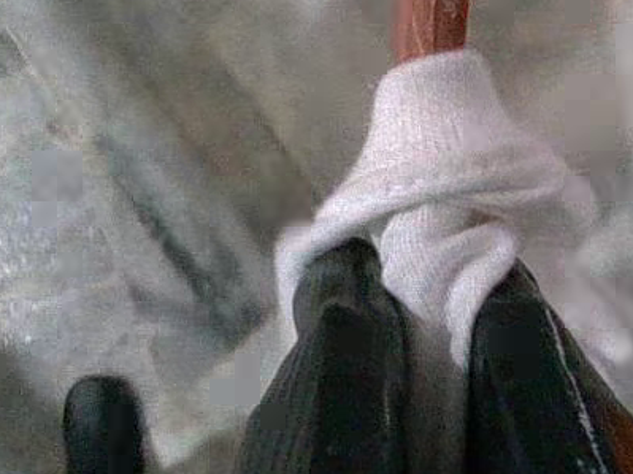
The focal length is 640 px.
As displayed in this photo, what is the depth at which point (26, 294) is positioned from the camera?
67.0cm

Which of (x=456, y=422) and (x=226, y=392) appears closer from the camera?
(x=456, y=422)

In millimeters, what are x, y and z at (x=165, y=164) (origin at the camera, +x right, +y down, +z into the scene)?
(-153, -74, 674)

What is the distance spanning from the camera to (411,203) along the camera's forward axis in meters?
0.082

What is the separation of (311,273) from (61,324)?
0.638 metres

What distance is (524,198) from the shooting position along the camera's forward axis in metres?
0.085

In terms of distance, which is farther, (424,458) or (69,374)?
(69,374)

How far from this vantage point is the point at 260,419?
0.225 feet

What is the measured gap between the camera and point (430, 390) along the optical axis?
0.234 ft

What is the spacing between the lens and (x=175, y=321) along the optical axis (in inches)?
25.85

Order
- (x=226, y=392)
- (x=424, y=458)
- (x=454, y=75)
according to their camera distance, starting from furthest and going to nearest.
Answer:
(x=226, y=392), (x=454, y=75), (x=424, y=458)

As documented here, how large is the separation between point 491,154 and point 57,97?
682mm

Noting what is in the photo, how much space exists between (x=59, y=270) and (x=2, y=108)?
0.180 meters

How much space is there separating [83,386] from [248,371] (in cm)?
15.1

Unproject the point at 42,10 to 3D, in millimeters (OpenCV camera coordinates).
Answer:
(-286, -237, 701)

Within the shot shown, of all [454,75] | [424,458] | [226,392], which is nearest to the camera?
[424,458]

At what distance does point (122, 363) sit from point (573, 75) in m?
0.542

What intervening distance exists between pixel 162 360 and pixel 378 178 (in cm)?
60.3

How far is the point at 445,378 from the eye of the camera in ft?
0.235

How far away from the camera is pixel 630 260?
2.063ft

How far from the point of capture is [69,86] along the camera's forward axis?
0.689 metres

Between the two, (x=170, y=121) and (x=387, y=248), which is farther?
(x=170, y=121)

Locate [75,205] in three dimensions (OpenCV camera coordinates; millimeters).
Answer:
(-244, -32, 675)
